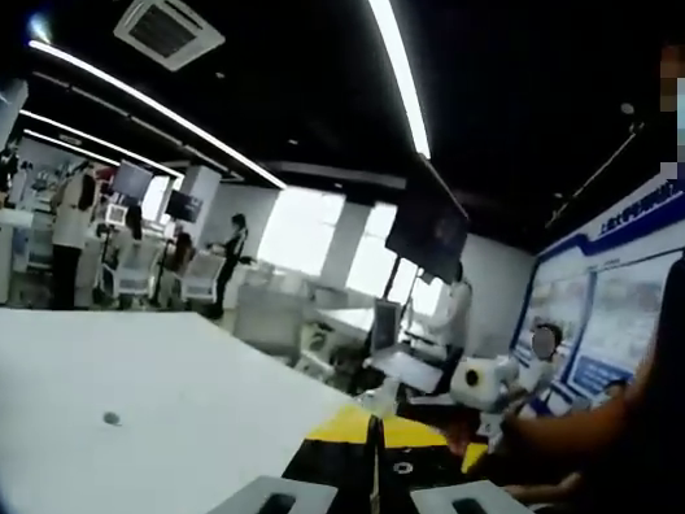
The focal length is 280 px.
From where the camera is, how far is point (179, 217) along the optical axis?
3132 millimetres

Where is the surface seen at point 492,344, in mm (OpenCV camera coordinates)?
(2409, 1394, 3808)

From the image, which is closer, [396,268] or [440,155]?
[396,268]

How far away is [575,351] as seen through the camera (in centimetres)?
158.7

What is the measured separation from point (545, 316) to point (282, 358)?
3071 millimetres

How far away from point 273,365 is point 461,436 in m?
0.791

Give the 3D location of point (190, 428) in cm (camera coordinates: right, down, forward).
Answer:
(-33.0, 33.5, 41.9)

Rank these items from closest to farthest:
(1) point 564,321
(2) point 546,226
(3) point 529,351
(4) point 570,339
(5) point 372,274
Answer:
1. (4) point 570,339
2. (1) point 564,321
3. (3) point 529,351
4. (2) point 546,226
5. (5) point 372,274

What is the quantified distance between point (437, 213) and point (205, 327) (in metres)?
1.066

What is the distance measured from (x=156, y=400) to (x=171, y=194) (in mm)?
3206

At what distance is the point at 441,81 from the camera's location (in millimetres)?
1863

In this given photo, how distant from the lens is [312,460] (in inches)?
2.58

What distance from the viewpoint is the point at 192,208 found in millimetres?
3286

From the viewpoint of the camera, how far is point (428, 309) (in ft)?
13.788

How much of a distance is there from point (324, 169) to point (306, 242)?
154.2 centimetres

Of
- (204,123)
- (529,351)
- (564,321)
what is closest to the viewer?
(564,321)

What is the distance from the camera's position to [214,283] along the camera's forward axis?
9.435 ft

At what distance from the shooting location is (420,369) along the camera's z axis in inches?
40.93

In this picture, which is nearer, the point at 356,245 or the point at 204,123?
the point at 204,123

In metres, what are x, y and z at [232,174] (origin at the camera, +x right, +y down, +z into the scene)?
(-2.574, -1.938, 5.848)

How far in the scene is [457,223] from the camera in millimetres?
1180

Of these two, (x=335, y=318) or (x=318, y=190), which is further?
(x=318, y=190)

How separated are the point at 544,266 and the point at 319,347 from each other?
350.0 cm
